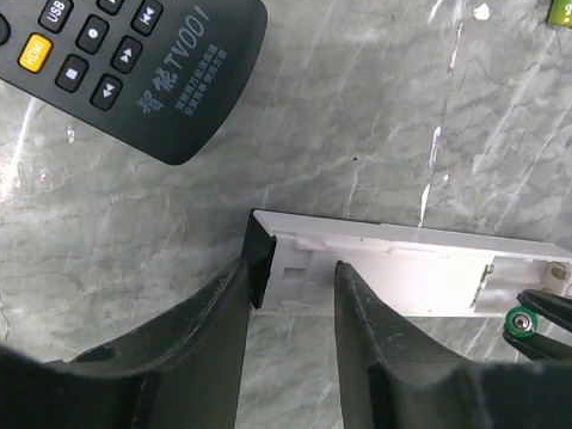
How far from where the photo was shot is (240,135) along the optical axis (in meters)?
0.149

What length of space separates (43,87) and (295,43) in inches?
2.89

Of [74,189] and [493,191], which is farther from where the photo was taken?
[493,191]

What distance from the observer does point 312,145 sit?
15.8 cm

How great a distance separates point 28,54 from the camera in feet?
0.334

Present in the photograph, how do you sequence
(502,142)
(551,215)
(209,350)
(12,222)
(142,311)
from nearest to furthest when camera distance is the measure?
1. (209,350)
2. (12,222)
3. (142,311)
4. (502,142)
5. (551,215)

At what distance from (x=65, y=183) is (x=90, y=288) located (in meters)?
0.034

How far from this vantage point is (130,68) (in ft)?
0.356

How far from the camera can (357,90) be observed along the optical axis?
0.157 m

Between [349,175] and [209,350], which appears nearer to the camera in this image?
[209,350]

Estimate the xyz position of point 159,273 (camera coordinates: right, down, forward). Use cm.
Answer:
(-4.1, 1.9, 15.5)

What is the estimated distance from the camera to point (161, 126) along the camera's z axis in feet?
0.378

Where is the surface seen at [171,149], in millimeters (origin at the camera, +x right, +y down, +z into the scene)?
(-28, -16, 118)

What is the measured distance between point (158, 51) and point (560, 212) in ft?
0.637

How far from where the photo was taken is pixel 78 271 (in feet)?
0.478

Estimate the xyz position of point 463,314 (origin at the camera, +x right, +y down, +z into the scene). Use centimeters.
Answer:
(7.0, 4.0, 18.0)

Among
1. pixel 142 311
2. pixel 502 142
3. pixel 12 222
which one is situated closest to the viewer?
pixel 12 222

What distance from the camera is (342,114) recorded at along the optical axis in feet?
0.519

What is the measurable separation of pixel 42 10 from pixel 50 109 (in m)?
0.034

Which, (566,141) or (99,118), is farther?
(566,141)

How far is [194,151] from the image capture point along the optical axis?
0.120 metres

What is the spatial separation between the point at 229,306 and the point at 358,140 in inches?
3.15

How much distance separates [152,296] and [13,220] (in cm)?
4.7
